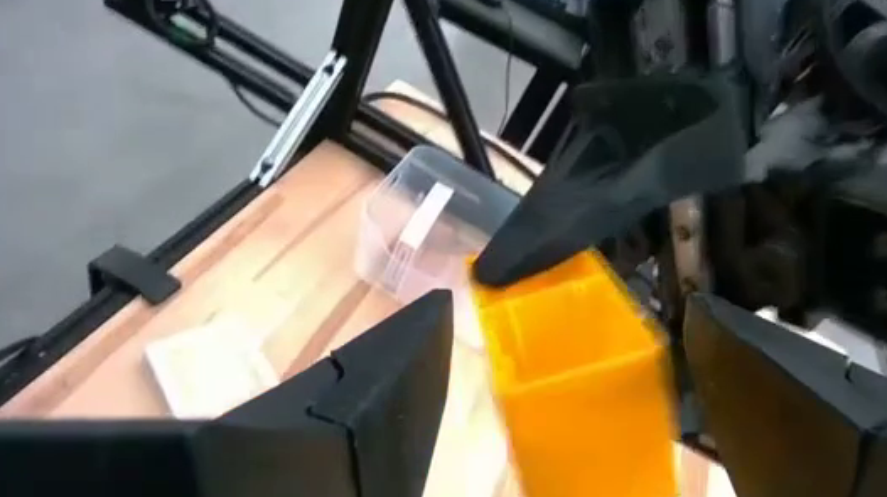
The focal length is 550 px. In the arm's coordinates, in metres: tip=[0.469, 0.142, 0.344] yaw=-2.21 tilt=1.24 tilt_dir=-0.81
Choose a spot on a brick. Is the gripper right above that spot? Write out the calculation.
Brick: pixel (582, 364)
Where the gripper would land: (564, 323)
Offset right in the picture ≈ 0.001 m
Offset up in the picture ≈ -0.012 m
Picture right, in the arm's axes = (cos(yaw), sin(yaw)) = (cos(-2.21), sin(-2.21)) = (-0.597, -0.803)
Picture up, in the arm's axes = (-sin(yaw), cos(yaw)) = (0.803, -0.597)
Move = offset right × picture right + offset up × picture up = 0.001 × (-0.597, -0.803) + (-0.012) × (0.803, -0.597) = (-0.010, 0.006) m
Target = tip + move = (0.469, 0.142) + (-0.010, 0.006) = (0.459, 0.148) m
Distance to move = √((-0.010)² + 0.006²) = 0.012 m
Lined up (within 0.02 m)? 0.012 < 0.02, so yes
